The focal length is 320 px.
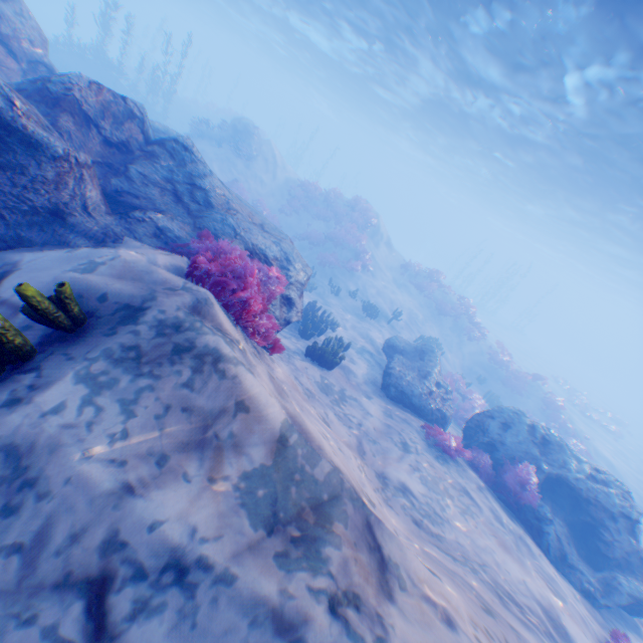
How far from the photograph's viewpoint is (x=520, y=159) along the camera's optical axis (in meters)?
23.5

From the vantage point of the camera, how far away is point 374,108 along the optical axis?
119 ft

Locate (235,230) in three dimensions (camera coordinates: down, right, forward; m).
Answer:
(-2.13, -2.02, 7.55)

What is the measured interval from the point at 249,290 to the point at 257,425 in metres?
1.99

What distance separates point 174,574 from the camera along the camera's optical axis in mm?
2324

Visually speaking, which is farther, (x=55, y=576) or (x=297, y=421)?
(x=297, y=421)

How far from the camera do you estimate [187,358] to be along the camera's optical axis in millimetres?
3221

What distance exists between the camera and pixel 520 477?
28.6ft

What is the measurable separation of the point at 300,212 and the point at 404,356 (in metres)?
14.9

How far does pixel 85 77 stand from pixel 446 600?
10667 millimetres

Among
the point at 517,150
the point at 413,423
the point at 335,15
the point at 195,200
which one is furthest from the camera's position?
the point at 517,150

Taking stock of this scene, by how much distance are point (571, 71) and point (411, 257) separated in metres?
43.8

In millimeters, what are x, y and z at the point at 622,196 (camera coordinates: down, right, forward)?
(-7423, 17856, 19078)

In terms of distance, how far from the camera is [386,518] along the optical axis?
14.9 feet

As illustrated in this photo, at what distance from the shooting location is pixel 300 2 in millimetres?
21719

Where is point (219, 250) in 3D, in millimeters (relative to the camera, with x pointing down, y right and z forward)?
(-1438, -2070, 6527)

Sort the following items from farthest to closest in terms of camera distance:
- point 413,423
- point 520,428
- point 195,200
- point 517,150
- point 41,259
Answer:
1. point 517,150
2. point 520,428
3. point 413,423
4. point 195,200
5. point 41,259

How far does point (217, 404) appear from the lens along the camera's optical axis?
3166mm

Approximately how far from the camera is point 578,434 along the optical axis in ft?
63.8

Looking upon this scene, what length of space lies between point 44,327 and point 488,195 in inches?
1921

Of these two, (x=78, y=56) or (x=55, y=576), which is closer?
(x=55, y=576)

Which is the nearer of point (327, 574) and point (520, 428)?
point (327, 574)

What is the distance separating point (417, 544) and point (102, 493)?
4259 millimetres
